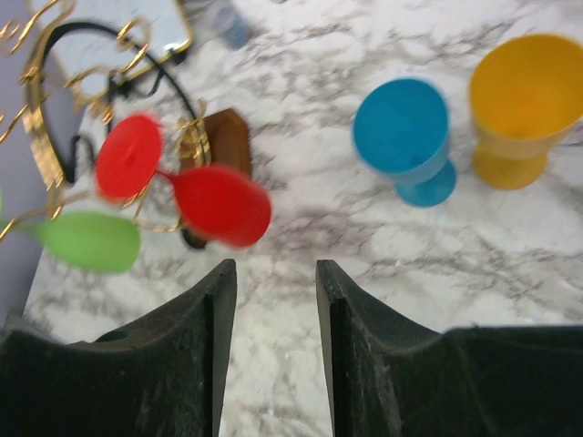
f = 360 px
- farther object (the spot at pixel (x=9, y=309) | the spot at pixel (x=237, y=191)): The spot at pixel (x=9, y=309)
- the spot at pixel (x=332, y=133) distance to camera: 0.509 m
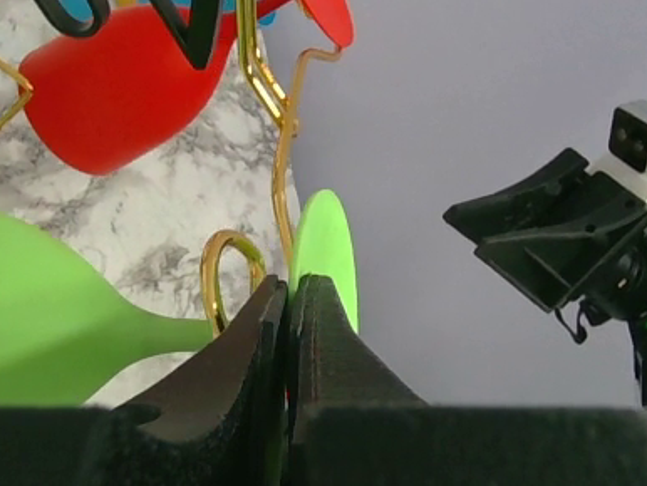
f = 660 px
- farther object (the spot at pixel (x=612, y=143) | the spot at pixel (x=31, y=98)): The spot at pixel (x=612, y=143)
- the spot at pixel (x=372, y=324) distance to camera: 0.966 m
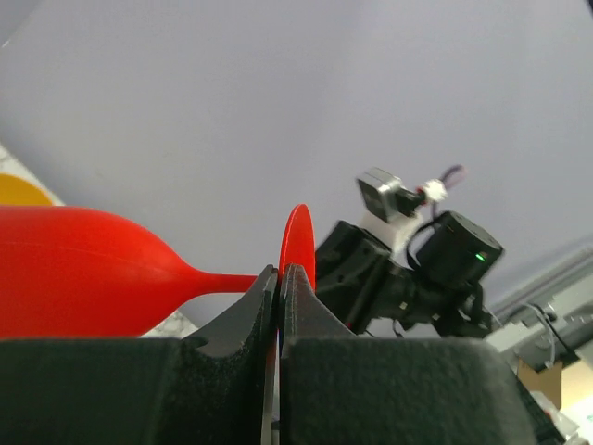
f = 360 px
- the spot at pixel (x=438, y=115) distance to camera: 0.671 m
